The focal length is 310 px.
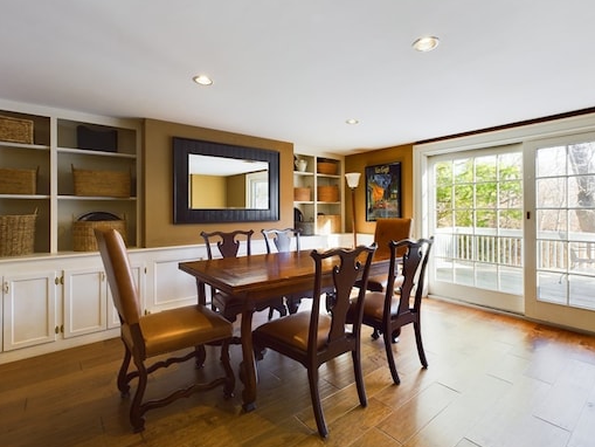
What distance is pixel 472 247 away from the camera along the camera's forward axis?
13.0 ft

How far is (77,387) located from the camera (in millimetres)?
2227

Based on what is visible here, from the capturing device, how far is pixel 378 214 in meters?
4.77

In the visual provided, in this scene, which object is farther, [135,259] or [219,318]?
[135,259]

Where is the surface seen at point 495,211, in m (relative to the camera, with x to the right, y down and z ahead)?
(2.38, -0.16, 3.72)

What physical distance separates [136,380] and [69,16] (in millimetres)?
2324

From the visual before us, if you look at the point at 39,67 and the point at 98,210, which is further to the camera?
the point at 98,210

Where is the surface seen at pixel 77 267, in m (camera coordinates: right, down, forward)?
(-1.99, 0.39, 2.83)

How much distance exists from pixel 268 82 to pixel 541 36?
1.69m

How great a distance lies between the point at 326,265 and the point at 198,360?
1.23 meters

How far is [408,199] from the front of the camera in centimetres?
439

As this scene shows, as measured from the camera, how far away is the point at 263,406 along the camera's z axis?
201 cm

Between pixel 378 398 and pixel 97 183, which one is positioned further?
pixel 97 183

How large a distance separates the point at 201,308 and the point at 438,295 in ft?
11.1

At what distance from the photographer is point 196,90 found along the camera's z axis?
2.42 metres

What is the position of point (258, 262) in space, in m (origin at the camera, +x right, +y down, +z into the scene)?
(-0.32, 0.32, 2.60)

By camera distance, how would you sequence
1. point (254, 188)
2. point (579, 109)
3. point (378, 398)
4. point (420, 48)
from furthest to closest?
point (254, 188) → point (579, 109) → point (378, 398) → point (420, 48)

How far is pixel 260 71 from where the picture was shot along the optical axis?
207 centimetres

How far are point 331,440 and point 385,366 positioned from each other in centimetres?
92

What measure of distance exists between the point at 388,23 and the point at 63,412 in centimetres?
290

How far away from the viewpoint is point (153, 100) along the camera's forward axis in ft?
8.69

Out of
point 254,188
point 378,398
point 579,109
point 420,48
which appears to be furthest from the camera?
point 254,188

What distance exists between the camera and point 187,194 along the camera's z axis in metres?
3.50
